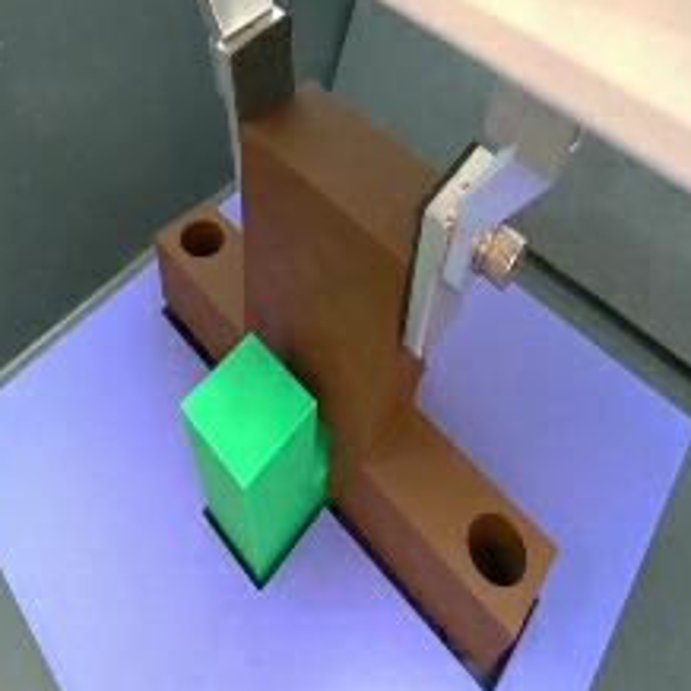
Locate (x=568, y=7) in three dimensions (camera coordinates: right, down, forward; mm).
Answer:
(29, -34, 67)

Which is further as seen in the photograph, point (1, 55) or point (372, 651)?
point (1, 55)

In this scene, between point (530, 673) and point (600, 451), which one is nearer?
point (530, 673)

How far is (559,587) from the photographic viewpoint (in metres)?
0.185

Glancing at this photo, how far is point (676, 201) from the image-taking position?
29.8 centimetres

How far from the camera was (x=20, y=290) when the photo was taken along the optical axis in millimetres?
269

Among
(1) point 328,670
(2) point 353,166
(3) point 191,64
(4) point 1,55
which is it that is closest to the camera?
(2) point 353,166

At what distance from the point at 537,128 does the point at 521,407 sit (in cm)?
14.4

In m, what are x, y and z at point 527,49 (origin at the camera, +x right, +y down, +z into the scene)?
(0.026, -0.032, 0.071)

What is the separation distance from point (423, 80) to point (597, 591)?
0.281 m

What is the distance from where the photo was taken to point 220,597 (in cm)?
17.5

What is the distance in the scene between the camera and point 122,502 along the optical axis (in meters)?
0.188

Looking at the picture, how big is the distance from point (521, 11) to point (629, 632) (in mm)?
235

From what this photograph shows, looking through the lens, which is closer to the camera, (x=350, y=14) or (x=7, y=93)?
(x=7, y=93)

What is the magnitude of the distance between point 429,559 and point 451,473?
0.91 inches

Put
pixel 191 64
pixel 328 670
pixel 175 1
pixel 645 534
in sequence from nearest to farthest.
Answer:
pixel 328 670, pixel 645 534, pixel 175 1, pixel 191 64

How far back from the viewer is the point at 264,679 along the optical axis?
16.4cm

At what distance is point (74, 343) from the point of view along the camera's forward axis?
0.725 ft

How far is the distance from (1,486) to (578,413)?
0.241 m

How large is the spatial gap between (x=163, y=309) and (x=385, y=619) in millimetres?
147

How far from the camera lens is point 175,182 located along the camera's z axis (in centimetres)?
32.7

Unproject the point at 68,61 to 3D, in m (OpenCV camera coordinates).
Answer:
(-0.150, -0.115, 0.256)

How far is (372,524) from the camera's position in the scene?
7.02 inches
